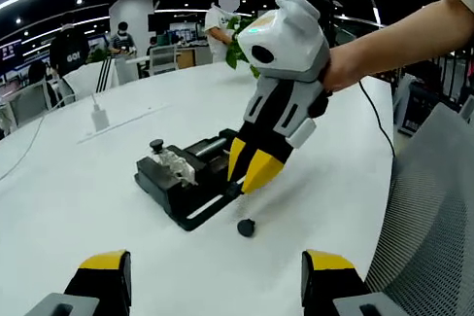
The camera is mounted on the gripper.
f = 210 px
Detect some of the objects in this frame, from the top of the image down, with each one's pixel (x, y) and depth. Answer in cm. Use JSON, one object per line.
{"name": "green potted plant", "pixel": [234, 53], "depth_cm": 69.8}
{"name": "green potted plant", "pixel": [98, 54], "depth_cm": 246.4}
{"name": "gray mesh chair", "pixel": [162, 59], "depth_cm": 283.6}
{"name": "black round knob", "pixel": [156, 145], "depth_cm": 24.9}
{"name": "black mechanical device", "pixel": [191, 184], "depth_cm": 24.0}
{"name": "black round knob", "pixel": [246, 228], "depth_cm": 20.4}

